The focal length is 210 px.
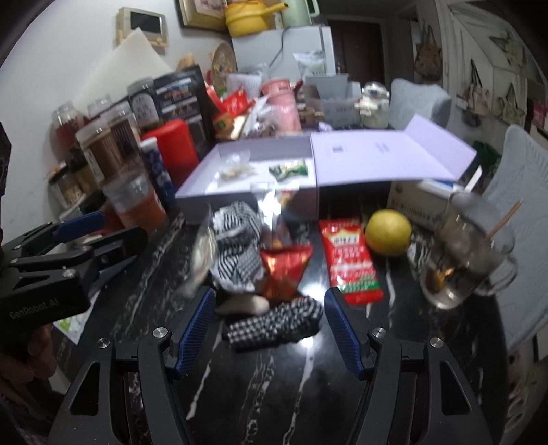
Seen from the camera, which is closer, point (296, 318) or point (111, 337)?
point (296, 318)

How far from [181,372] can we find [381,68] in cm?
417.8

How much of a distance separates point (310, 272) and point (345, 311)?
6.11 inches

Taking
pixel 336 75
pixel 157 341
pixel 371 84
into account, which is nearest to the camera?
pixel 157 341

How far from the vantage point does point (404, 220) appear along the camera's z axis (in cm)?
21.1

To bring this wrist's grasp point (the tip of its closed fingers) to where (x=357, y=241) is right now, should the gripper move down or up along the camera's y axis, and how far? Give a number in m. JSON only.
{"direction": "up", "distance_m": 0.026}

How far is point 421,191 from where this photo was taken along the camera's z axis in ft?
0.776

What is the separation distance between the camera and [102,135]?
0.222 m

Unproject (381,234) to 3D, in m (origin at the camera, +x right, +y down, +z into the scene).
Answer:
(0.127, 0.001, 0.217)

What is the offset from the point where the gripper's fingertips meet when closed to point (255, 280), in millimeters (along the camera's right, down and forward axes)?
(-15, 9, 72)

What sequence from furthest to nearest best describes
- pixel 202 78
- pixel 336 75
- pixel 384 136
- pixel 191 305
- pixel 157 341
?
pixel 336 75 → pixel 202 78 → pixel 384 136 → pixel 191 305 → pixel 157 341

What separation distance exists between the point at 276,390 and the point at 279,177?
1.154ft

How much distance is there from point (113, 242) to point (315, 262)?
0.217m

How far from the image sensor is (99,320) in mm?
220

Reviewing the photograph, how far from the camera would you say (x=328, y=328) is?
19.2cm

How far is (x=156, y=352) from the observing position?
0.062 metres

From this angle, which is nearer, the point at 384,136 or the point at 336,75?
the point at 384,136

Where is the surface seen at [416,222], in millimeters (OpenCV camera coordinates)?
(227, -17, 268)

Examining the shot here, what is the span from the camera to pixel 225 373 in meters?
0.170

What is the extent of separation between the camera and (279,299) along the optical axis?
20.6 cm

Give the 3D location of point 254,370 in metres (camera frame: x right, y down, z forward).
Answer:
(-0.014, 0.131, 0.170)

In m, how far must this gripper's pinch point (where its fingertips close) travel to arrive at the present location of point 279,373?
0.101

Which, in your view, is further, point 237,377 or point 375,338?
point 237,377

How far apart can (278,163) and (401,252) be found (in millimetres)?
331

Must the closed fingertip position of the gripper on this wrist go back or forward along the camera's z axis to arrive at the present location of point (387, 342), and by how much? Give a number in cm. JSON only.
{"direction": "back", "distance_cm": 6.2}

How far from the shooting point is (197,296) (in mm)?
102

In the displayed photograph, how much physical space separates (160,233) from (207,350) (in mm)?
233
